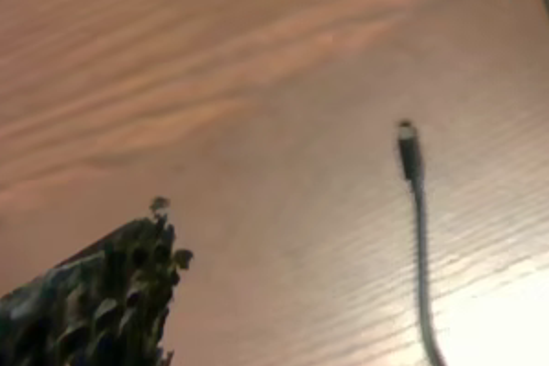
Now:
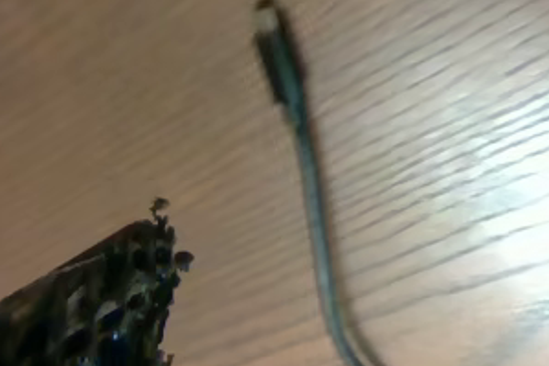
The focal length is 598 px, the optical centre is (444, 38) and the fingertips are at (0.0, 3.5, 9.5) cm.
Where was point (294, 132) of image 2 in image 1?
[413, 199]
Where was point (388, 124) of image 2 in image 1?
[465, 197]
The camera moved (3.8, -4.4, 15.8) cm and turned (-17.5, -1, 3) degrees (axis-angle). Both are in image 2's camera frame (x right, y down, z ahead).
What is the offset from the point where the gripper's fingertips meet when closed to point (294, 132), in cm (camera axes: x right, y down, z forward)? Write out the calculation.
In image 1: (413, 199)
Lens distortion: small
Without the rotation = (413, 199) rotated by (17.5, 1, -3) degrees = (428, 14)
Shift in x = 428 − 294 = 134 px
Pixels from centre = 428 − 444 = -16 px
Depth = (focal length × move right − pixels from centre × move ahead) / shift = (598 × 3.8 − (-16) × 15.8) / 134 = (2272.4 − (-252.8)) / 134 = 2525.2 / 134 = 18.8 cm
Right of the camera = (x − centre x) × depth / focal length = (294 − 444) × 18.8 / 598 = -4.7 cm
Down from the camera = (y − centre y) × depth / focal length = (132 − 38) × 18.8 / 598 = 3.0 cm
From the fingertips = (right, down, depth) − fingertips = (-4.7, 3.0, 18.8) − (0.0, 3.5, 9.5) = (-4.7, -0.5, 9.3) cm
Between the fingers? no
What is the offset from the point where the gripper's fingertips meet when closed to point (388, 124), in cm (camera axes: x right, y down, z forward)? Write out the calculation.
In image 1: (465, 197)
Lens distortion: small
Without the rotation = (465, 197) rotated by (17.5, 1, -3) degrees = (478, 9)
Shift in y = 9 − 124 = -115 px
Pixels from centre = 9 − 38 = -29 px
Depth = (focal length × move down − pixels from centre × move ahead) / shift = (598 × (-4.4) − (-29) × 15.8) / (-115) = (-2631.2 − (-458.2)) / (-115) = -2173 / (-115) = 18.9 cm
Right of the camera = (x − centre x) × depth / focal length = (388 − 444) × 18.9 / 598 = -1.8 cm
Down from the camera = (y − centre y) × depth / focal length = (124 − 38) × 18.9 / 598 = 2.7 cm
From the fingertips = (right, down, depth) − fingertips = (-1.8, 2.7, 18.9) − (0.0, 3.5, 9.5) = (-1.8, -0.8, 9.4) cm
Between the fingers? no
